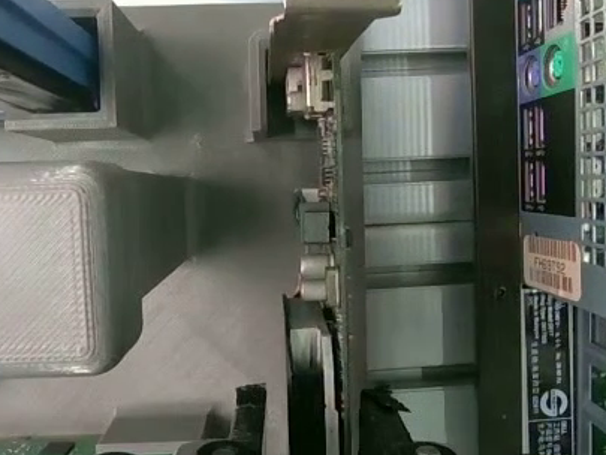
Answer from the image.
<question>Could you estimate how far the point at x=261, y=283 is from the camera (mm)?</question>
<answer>about 218 mm</answer>
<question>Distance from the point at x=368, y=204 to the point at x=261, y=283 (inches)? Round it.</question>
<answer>about 2 in</answer>
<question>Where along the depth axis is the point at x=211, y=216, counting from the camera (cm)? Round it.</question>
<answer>about 21 cm</answer>
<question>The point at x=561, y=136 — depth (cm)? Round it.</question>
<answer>about 18 cm</answer>
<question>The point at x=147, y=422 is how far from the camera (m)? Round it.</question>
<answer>about 0.21 m</answer>
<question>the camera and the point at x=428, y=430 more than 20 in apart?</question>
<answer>no</answer>
